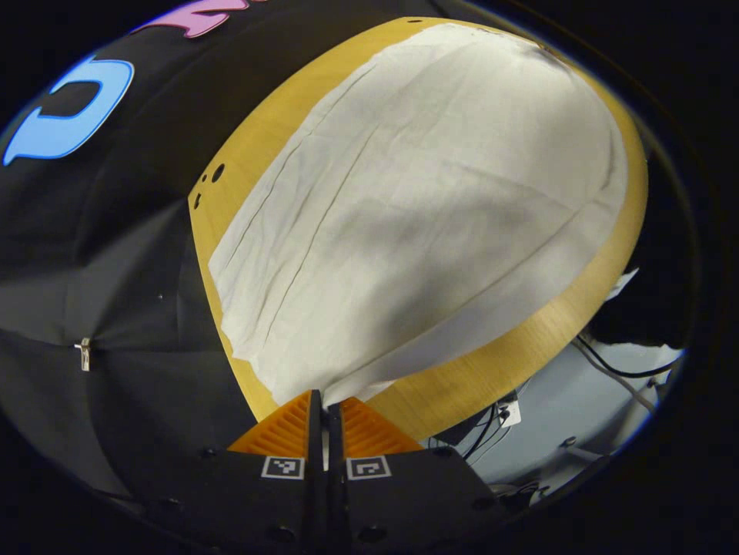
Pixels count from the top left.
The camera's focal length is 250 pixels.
[INFO] depth order the point at <462, 372> vs the white trousers at pixel <419, 208> - farther: white trousers at pixel <419, 208>
[INFO] farther target (the point at <201, 327>, the point at <247, 236>): point at <201, 327>
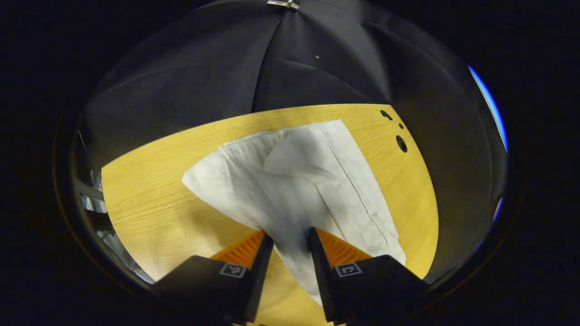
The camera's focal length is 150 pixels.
[INFO] farther target (the point at <210, 201>, the point at <354, 249>): point at <210, 201>
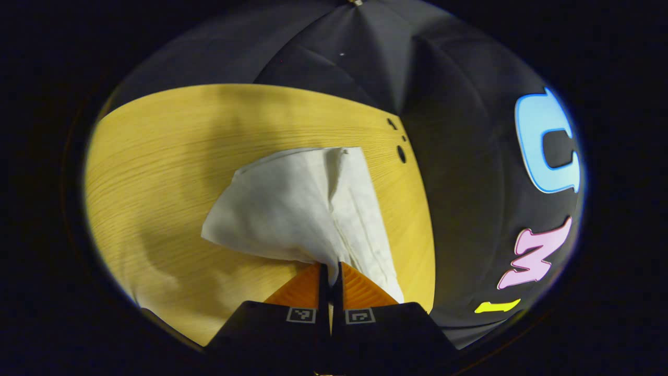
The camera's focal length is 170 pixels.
[INFO] farther target (the white trousers at pixel <297, 209>, the point at <457, 190>): point at <457, 190>
